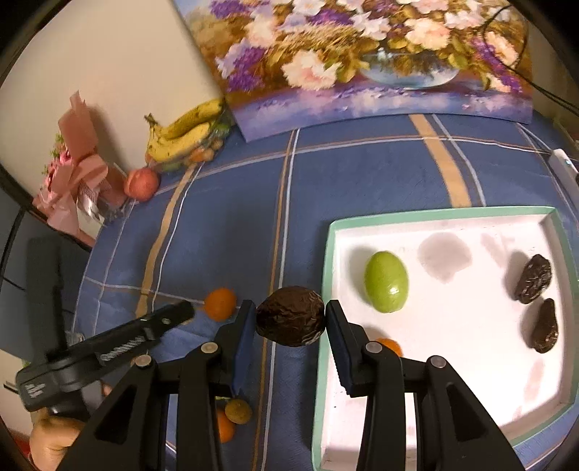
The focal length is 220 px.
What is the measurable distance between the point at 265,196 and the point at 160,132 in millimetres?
331

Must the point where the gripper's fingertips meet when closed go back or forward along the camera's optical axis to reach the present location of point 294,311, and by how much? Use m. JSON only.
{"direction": "back", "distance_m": 0.020}

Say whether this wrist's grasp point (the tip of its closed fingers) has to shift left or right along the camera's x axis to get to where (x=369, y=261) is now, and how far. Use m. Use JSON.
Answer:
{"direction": "right", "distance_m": 0.064}

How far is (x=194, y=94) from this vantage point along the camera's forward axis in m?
0.356

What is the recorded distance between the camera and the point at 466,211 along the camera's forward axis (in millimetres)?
160

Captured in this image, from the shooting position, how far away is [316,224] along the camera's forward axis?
0.792 feet

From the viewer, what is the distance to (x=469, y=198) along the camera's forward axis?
0.593 feet

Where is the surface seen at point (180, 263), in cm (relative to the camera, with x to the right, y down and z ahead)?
(-15.5, 2.2, 29.4)

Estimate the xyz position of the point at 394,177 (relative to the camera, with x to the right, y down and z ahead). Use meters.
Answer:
(0.124, -0.083, 0.228)

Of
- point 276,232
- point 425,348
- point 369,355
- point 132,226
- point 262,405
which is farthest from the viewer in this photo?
point 132,226

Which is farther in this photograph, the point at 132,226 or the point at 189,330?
the point at 132,226

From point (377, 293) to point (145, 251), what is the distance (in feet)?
1.250

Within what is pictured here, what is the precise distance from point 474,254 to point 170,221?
43.9 centimetres

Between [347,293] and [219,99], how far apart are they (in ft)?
1.269

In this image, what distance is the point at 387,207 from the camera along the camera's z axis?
8.53 inches

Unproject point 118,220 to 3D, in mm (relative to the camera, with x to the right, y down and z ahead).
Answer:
(-460, -78, 471)

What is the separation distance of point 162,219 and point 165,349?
0.237 m

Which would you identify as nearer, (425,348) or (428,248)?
(425,348)

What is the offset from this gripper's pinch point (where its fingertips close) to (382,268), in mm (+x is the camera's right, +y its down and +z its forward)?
(71, -22, 30)

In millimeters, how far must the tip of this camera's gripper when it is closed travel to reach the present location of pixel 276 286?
100

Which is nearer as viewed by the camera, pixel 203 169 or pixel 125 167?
pixel 203 169

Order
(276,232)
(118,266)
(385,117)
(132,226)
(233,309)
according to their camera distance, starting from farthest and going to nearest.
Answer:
(132,226), (118,266), (385,117), (276,232), (233,309)

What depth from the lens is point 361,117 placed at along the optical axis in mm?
302

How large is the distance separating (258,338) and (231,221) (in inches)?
6.21

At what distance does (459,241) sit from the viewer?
0.570 feet

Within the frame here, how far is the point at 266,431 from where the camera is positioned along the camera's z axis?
6.31 inches

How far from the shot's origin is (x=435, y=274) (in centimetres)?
17.2
